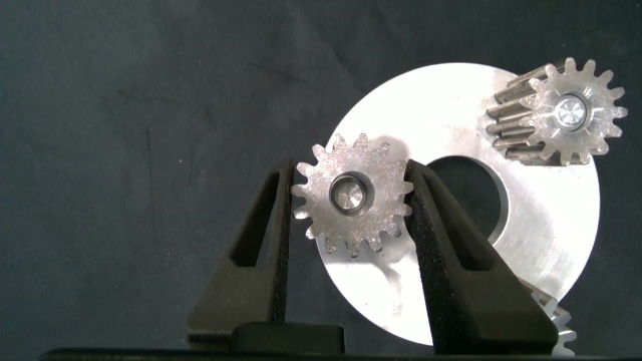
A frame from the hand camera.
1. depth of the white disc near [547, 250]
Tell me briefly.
Close to 16.2 centimetres.
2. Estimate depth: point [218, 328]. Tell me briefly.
About 6.6 centimetres from the camera.
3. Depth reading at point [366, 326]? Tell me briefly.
16.9 centimetres, roughly.
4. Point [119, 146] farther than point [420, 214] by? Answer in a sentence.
It's 6.5 centimetres farther away.
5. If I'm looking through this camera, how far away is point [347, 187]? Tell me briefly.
Roughly 11.8 centimetres.
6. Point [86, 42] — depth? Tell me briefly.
About 16.5 centimetres.
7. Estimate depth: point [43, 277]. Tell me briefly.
About 16.9 centimetres from the camera.
